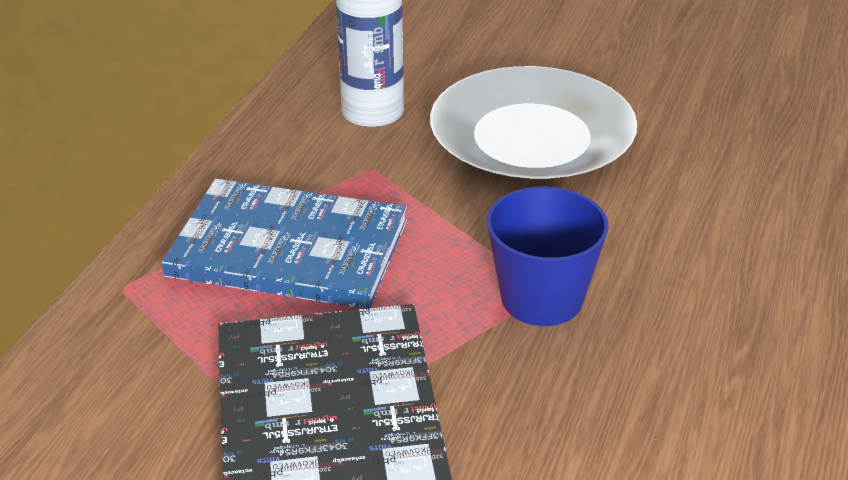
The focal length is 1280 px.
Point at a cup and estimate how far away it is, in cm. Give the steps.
Location: (546, 235)
Endpoints: (515, 318), (559, 188)
Span in the image = sqrt((559 - 515)^2 + (318 - 188)^2) = 137 px
Actual span ≈ 10.7 cm
Distance from the camera = focal length * actual span / span in the image = 1280 * 10.7 / 137 = 100.0 cm
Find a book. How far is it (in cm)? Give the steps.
Location: (288, 243)
Endpoints: (185, 225), (390, 258)
Span in the image = sqrt((390 - 185)^2 + (258 - 225)^2) = 208 px
Actual span ≈ 17.7 cm
Distance from the camera = focal length * actual span / span in the image = 1280 * 17.7 / 208 = 108.9 cm
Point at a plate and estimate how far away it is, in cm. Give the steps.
Location: (533, 122)
Endpoints: (430, 122), (636, 122)
Span in the image = 636 - 430 = 206 px
Actual span ≈ 18.9 cm
Distance from the camera = focal length * actual span / span in the image = 1280 * 18.9 / 206 = 117.4 cm
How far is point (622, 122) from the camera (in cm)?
118.0
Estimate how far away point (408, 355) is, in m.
0.936
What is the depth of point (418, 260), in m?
1.049
